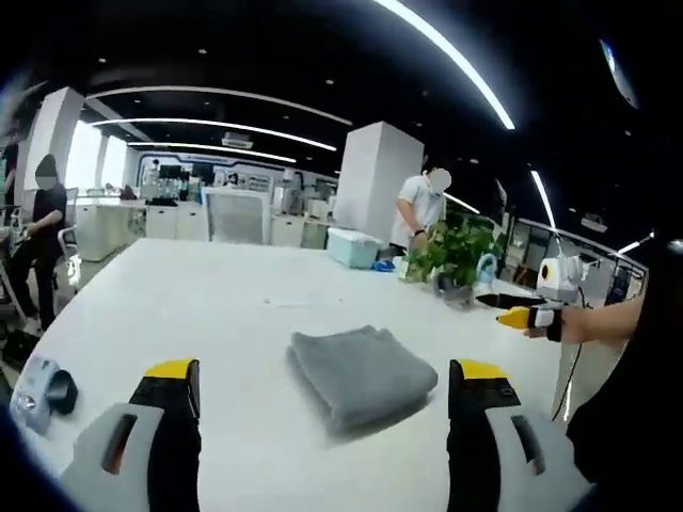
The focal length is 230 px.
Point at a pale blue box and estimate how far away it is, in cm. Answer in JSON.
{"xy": [352, 248], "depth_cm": 94.7}
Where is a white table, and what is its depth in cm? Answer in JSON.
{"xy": [212, 300], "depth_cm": 44.8}
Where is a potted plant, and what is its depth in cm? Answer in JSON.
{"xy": [453, 255], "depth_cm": 78.0}
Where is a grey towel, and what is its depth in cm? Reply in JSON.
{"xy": [361, 374], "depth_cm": 28.3}
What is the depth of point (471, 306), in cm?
73.3
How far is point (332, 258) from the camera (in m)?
1.063
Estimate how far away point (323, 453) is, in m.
0.172
